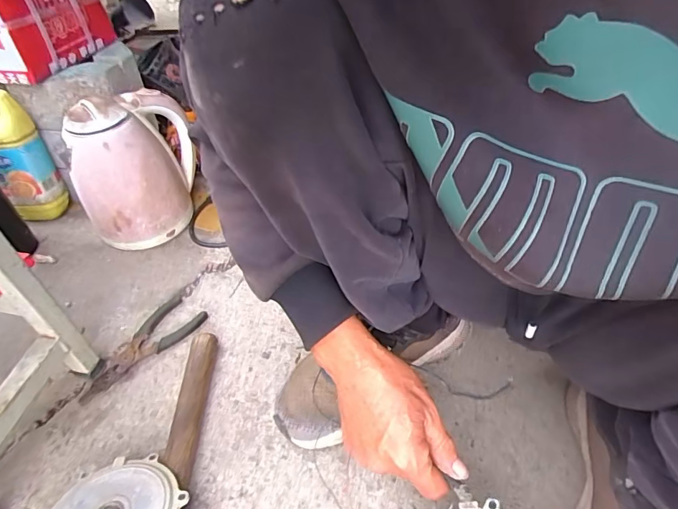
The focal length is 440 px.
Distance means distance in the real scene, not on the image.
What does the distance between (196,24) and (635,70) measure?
18.9 centimetres

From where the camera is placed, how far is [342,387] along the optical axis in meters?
0.37

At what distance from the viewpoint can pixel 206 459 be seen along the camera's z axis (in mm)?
487

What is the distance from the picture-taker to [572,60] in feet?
0.60

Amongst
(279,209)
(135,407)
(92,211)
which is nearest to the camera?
(279,209)

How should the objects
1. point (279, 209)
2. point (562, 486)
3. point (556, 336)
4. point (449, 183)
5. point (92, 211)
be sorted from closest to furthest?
1. point (449, 183)
2. point (279, 209)
3. point (556, 336)
4. point (562, 486)
5. point (92, 211)

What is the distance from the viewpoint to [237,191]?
37.8 centimetres

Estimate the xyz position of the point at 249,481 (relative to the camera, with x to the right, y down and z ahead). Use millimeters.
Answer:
(-96, 243, 473)

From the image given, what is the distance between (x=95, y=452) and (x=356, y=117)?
487mm

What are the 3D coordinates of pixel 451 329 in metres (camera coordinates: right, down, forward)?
(0.139, 0.092, 0.545)

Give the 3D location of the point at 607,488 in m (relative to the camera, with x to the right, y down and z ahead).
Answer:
(0.243, 0.212, 0.399)

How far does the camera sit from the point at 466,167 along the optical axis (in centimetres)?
19.8

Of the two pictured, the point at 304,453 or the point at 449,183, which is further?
the point at 304,453

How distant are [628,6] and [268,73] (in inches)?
5.65

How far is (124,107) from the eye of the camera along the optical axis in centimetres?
65.6

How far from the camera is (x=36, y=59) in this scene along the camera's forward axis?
682mm

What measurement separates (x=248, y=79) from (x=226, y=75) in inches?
0.47

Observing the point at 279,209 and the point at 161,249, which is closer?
the point at 279,209

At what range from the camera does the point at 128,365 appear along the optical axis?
565 millimetres

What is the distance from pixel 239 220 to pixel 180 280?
0.34 metres

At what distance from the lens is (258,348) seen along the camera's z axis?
1.958ft

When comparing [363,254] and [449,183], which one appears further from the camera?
[363,254]

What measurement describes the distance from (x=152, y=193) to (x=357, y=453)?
0.52 meters
